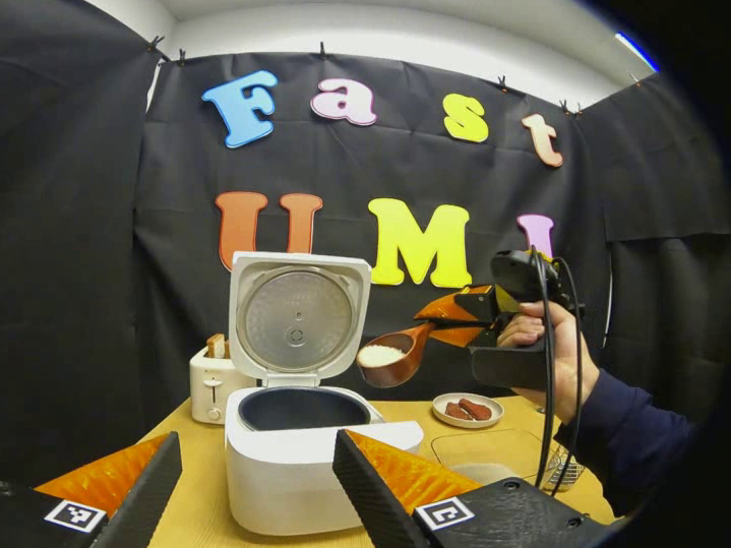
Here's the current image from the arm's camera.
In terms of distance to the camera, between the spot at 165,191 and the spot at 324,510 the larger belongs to the spot at 165,191.
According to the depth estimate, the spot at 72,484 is 50 mm from the camera.
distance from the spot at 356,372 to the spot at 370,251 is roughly 389 mm
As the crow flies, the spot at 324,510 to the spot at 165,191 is 942 mm.
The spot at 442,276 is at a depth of 962 mm.
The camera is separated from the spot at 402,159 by 965 mm.
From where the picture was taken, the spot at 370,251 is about 929 mm away.
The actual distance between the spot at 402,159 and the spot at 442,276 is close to 419 mm.
